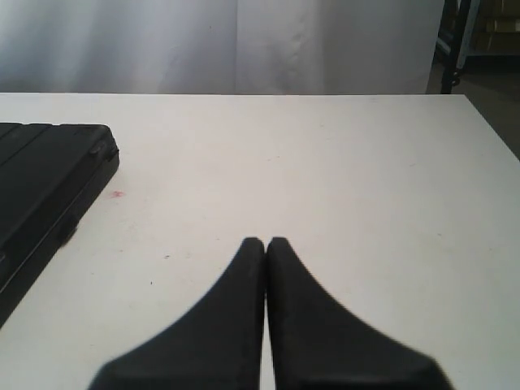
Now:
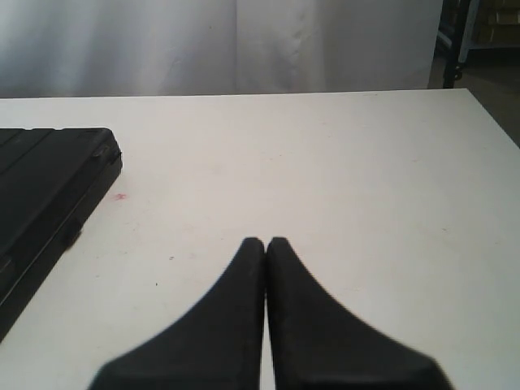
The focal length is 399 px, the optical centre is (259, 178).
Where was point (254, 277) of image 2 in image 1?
on the gripper
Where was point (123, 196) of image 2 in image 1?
[120, 193]
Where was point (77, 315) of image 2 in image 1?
[71, 313]
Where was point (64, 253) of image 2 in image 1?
[59, 249]
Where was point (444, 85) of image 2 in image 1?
[441, 91]
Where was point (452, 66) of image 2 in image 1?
[451, 72]
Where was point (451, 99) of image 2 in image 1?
[449, 105]
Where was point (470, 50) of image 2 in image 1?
[467, 57]
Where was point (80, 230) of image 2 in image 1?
[76, 227]
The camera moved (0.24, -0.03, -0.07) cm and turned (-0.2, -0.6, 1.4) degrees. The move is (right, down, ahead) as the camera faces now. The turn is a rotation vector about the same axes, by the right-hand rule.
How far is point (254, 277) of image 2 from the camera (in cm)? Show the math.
In image 1: it moves with the camera, so can't triangulate
Depth: about 9.1 cm
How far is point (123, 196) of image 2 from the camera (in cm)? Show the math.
In image 1: (120, 193)
Lens distortion: small
With the camera's turn undone = (120, 193) rotated by (0.2, 0.6, -1.4) degrees = (125, 195)
Parallax in x = 125 - 123 = 2 px, too small to triangulate
Depth: about 45.6 cm
